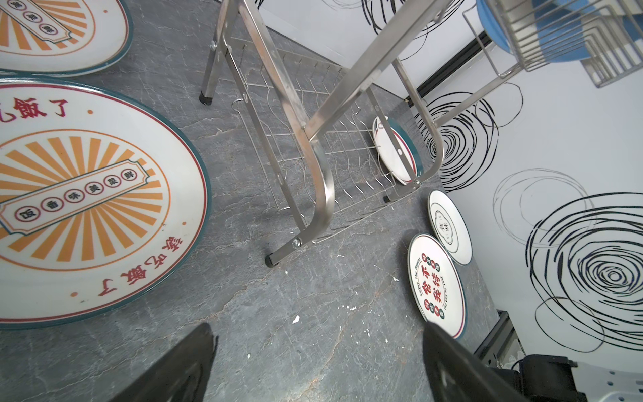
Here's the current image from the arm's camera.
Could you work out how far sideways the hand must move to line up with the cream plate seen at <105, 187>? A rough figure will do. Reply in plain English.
Roughly 8 inches left for the cream plate seen at <105, 187>.

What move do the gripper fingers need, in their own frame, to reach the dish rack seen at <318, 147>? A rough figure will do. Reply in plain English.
The dish rack seen at <318, 147> is 0 inches right, 2 inches up and 5 inches forward.

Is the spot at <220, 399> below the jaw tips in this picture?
Yes.

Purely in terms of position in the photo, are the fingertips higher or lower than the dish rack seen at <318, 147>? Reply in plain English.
In the photo, the fingertips appear lower than the dish rack seen at <318, 147>.

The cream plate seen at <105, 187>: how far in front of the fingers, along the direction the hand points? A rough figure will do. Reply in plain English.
That'd be 5 inches.

